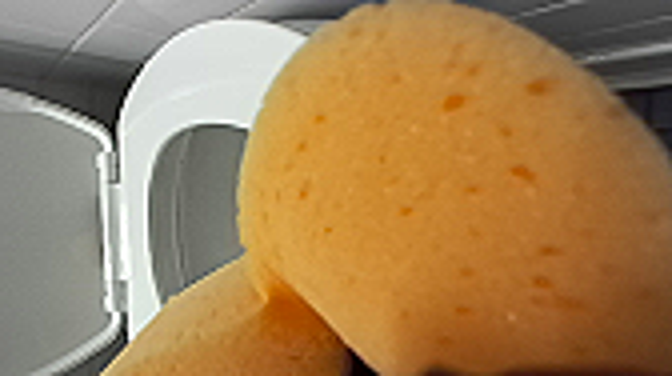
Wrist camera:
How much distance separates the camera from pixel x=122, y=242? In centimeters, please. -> roughly 41.8 cm
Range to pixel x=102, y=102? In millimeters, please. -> roughly 658 mm
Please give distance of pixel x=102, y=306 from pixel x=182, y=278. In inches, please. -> roughly 4.6 in
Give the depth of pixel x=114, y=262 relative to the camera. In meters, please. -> roughly 0.419 m
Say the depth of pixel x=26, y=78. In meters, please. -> roughly 0.600 m
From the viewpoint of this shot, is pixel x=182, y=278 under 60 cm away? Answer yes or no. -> yes
